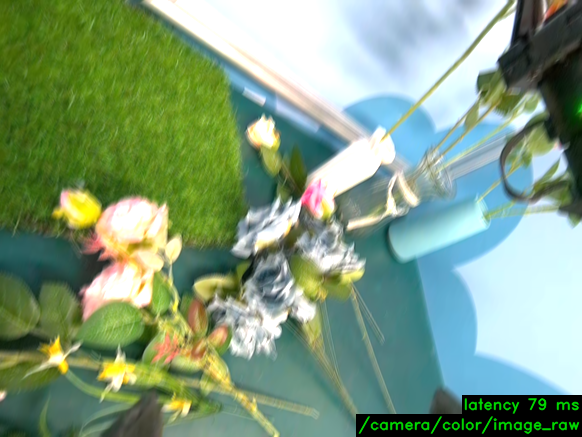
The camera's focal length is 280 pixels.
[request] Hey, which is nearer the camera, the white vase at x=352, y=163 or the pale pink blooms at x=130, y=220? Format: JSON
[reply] {"result": "pale pink blooms"}
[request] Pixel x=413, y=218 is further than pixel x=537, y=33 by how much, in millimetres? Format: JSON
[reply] {"result_mm": 458}
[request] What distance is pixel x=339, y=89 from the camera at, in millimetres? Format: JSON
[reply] {"result_mm": 557}
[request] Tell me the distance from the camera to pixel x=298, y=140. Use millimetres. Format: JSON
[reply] {"result_mm": 579}
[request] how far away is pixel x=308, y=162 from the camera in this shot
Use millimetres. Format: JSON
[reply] {"result_mm": 578}
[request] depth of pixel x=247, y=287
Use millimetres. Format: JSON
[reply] {"result_mm": 343}
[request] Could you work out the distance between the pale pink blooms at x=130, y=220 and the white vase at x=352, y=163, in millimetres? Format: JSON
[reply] {"result_mm": 321}
